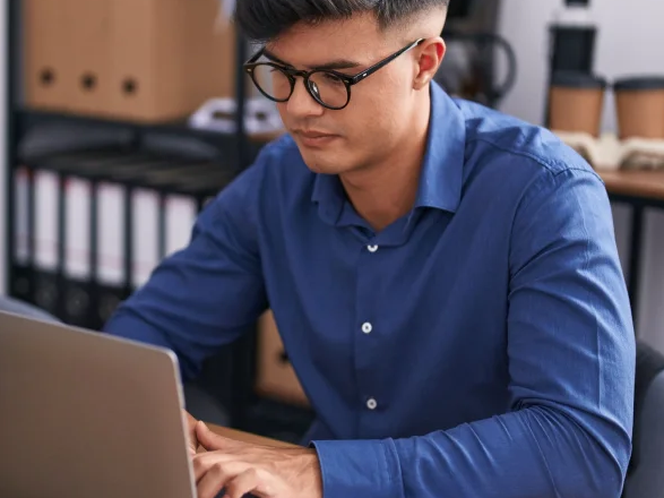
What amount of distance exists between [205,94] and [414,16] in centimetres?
191

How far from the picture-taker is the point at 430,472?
1.40m

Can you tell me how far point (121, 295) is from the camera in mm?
3317

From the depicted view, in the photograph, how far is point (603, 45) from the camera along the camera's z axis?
10.0 ft

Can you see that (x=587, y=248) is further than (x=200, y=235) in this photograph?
No

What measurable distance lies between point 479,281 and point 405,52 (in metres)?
0.27

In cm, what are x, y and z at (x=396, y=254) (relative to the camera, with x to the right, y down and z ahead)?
(8, 1, 173)

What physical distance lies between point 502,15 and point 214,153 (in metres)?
0.83

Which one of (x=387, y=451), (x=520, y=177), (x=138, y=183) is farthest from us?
(x=138, y=183)

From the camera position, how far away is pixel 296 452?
4.80 ft

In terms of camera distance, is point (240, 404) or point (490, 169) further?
point (240, 404)

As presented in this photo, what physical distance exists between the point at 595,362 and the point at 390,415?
0.35 metres

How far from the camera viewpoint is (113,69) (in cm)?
337

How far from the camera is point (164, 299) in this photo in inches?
74.3

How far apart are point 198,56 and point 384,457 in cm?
215

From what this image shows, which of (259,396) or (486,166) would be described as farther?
(259,396)

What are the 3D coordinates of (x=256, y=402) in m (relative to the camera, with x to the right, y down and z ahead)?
(-0.17, 0.35, 3.32)

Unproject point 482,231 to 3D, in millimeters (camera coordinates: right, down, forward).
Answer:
(171, -20, 1674)

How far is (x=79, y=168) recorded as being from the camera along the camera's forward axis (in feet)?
11.2

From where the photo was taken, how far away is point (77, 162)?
348 cm

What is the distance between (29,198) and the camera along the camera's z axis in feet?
11.5

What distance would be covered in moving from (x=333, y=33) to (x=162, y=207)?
5.61 ft

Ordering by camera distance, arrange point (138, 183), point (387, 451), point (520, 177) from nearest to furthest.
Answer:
point (387, 451) → point (520, 177) → point (138, 183)
